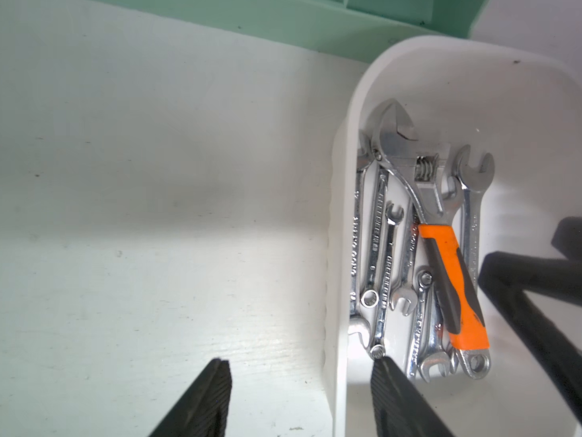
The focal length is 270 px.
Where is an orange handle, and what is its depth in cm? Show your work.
Location: (455, 290)
Endpoints: (435, 291), (471, 281)
Size in the image = √((471 − 435)² + (291 − 281)²) = 37 px
Actual size ≈ 2.8 cm
Distance from the camera = focal length × actual size ÷ size in the image = 270 × 2.8 ÷ 37 = 20.4 cm
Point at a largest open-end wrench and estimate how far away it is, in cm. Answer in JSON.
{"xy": [404, 155], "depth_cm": 20.4}
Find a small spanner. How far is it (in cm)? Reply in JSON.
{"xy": [370, 295], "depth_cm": 20.4}
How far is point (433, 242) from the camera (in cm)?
20.3
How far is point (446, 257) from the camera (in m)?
0.20
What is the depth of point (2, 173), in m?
0.16
